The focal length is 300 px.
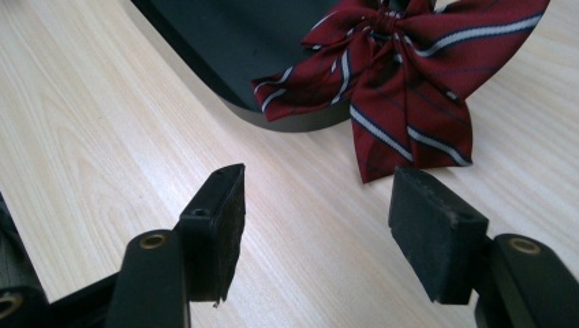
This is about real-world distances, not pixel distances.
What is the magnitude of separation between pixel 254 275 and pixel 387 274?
0.257 feet

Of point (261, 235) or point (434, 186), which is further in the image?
point (261, 235)

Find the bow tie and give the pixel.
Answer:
(403, 75)

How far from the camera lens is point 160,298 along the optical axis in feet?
0.168

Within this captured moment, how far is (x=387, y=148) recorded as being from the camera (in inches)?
6.65

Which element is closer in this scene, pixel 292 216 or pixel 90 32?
pixel 292 216

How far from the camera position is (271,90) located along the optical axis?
0.183 metres

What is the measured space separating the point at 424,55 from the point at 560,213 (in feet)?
0.373

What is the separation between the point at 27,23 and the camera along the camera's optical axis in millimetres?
293

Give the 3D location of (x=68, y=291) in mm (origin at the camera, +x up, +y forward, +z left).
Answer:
(-89, 206, 154)

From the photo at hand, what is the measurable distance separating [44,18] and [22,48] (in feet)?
0.118

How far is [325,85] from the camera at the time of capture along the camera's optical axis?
18.9cm

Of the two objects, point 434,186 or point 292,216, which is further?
point 292,216

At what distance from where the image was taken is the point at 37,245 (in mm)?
222

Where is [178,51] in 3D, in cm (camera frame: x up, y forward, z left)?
(8.9, 23.5, 8.8)

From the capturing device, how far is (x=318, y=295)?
17.2 cm

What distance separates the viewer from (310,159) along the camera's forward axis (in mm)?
196

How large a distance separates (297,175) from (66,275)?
180 mm
